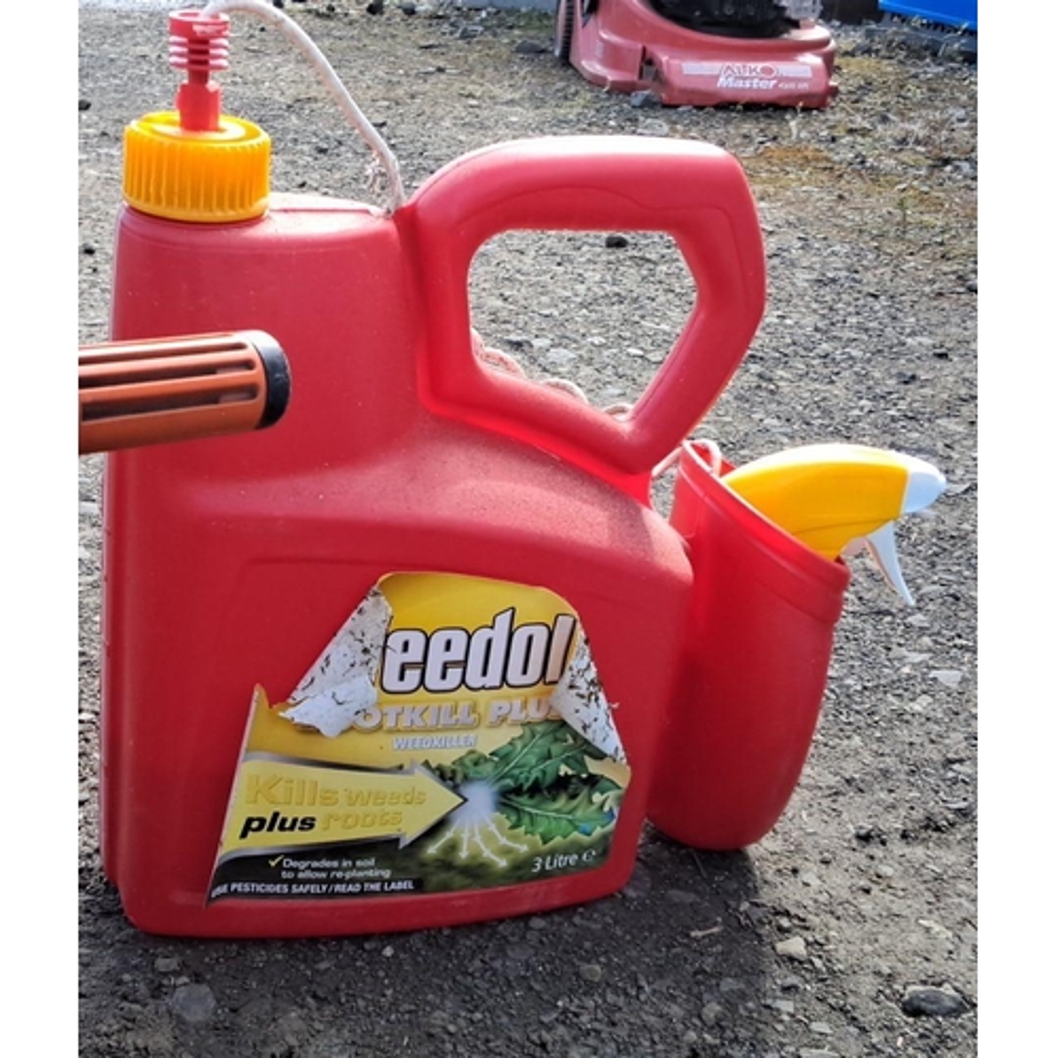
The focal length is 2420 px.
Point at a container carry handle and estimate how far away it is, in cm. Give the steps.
Pixel: (589, 204)
Opposite edges: (420, 276), (762, 293)
Span in the image = √((762 - 420)² + (293 - 276)²) = 342 px
Real span ≈ 12.4 cm
Distance from the camera = focal length × real span / span in the image = 2420 × 12.4 / 342 = 87.7 cm
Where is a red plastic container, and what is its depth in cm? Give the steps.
Pixel: (420, 538)
Opposite edges: (274, 932), (559, 138)
Span in the image = √((559 - 274)² + (932 - 138)²) = 844 px
Real span ≈ 30.3 cm
Distance from the camera = focal length × real span / span in the image = 2420 × 30.3 / 844 = 86.9 cm
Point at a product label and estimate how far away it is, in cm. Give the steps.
Pixel: (430, 752)
Opposite edges: (223, 841), (595, 680)
Span in the image = √((595 - 223)² + (841 - 680)²) = 405 px
Real span ≈ 14.9 cm
Distance from the camera = focal length × real span / span in the image = 2420 × 14.9 / 405 = 89.0 cm
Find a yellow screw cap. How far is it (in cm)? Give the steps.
Pixel: (197, 170)
Opposite edges: (125, 161), (267, 176)
Span in the image = √((267 - 125)² + (176 - 161)²) = 143 px
Real span ≈ 4.8 cm
Distance from the camera = focal length × real span / span in the image = 2420 × 4.8 / 143 = 81.2 cm
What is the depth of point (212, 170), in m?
0.80
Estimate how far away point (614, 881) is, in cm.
96.4
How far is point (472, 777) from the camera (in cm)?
90.0
